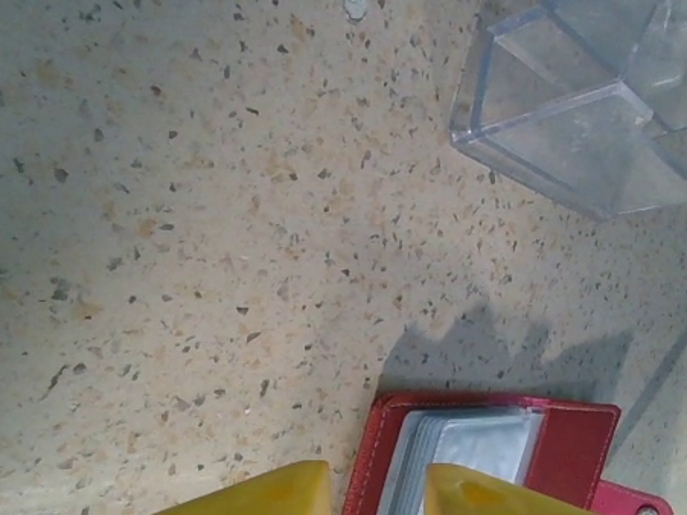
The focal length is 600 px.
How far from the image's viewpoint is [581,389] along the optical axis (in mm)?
262

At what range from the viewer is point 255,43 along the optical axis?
0.13 meters

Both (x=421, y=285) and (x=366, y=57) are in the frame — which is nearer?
(x=366, y=57)

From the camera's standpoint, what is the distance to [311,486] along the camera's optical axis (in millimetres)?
79

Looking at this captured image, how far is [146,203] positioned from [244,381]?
0.05m

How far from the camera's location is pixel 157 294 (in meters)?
0.12

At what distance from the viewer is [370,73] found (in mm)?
147

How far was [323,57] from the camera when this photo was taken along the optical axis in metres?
0.14

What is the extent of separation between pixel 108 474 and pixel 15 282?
0.04 m

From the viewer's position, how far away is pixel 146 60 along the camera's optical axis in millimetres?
112

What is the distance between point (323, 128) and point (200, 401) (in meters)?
0.07

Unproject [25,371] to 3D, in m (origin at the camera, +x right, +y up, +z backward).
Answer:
(-0.058, -0.021, -0.109)

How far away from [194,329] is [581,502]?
219 millimetres

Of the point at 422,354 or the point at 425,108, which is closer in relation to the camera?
the point at 425,108

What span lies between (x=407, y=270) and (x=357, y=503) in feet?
0.22

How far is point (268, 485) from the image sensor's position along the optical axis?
0.08m

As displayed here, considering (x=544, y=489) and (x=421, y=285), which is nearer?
(x=421, y=285)

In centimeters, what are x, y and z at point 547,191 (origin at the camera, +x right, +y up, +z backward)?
(7.2, 2.3, -20.8)

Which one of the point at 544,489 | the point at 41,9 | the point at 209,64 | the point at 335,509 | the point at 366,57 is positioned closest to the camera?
the point at 41,9

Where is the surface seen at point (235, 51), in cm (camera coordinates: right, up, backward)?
(-2.2, 4.2, -12.3)

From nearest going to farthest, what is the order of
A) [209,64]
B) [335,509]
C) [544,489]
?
[209,64], [335,509], [544,489]

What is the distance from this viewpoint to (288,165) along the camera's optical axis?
0.14m

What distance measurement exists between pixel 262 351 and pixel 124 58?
7.0 cm
